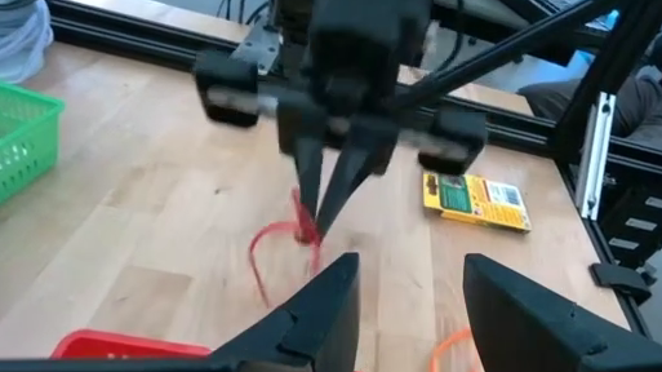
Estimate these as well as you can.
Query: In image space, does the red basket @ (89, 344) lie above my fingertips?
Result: No.
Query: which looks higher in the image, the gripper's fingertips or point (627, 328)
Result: The gripper's fingertips.
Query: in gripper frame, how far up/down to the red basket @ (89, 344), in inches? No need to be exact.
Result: Down: 3 inches.
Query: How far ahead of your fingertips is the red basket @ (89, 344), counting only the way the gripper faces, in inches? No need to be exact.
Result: About 3 inches.
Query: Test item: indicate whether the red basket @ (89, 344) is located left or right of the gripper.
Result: Left.
